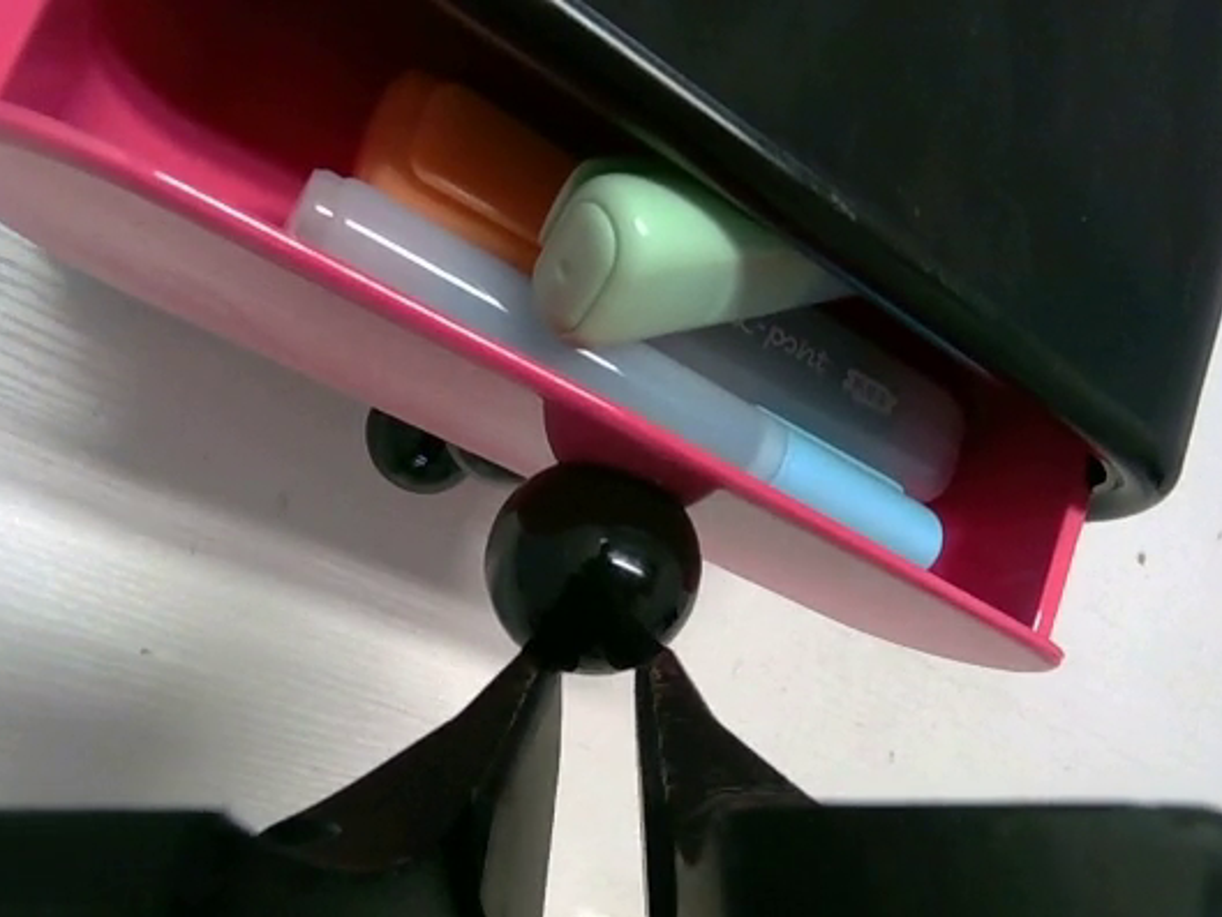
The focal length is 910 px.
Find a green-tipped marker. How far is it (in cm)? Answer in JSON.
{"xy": [647, 255], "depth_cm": 11.0}
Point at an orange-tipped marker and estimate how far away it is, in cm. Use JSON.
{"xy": [463, 151], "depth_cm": 12.7}
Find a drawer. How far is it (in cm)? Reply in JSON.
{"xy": [209, 255], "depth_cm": 10.7}
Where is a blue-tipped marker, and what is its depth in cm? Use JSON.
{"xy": [855, 497], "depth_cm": 15.0}
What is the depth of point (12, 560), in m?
0.223
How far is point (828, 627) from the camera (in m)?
0.353
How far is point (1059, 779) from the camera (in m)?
0.436
